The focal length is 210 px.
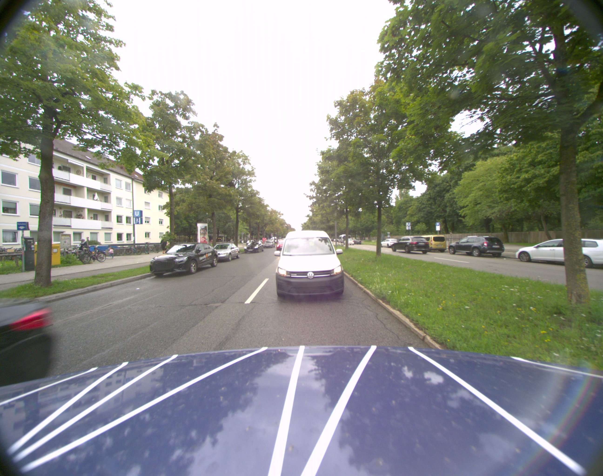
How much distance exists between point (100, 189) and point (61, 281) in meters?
30.8

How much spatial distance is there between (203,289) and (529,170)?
24.1m

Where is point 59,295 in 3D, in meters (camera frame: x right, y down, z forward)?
(-7.66, 1.75, 6.66)

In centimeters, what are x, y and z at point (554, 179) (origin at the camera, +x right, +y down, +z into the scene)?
(1990, -482, 1670)

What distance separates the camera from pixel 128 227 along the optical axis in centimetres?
3626

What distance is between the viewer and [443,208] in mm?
54826

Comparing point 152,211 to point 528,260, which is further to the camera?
point 152,211

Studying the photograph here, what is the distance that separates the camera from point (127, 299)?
6.53m

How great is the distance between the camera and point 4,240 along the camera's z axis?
2087 cm

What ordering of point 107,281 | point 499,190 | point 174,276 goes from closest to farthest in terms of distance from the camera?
point 107,281 → point 174,276 → point 499,190

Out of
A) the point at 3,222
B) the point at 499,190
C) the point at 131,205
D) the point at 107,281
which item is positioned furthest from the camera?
the point at 131,205

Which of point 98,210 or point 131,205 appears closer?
point 98,210

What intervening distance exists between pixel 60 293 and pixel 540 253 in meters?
22.2

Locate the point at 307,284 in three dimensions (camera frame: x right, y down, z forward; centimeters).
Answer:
(12, 100, 482)

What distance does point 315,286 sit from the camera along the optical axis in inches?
191

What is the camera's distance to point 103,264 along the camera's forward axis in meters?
14.5

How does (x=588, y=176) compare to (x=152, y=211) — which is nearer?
(x=588, y=176)

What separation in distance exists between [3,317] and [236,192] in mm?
21202

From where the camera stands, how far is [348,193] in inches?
489

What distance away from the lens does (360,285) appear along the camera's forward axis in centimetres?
648

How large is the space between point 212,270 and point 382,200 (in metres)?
10.0

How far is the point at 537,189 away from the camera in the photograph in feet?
55.8

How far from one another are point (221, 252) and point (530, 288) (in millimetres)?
15798
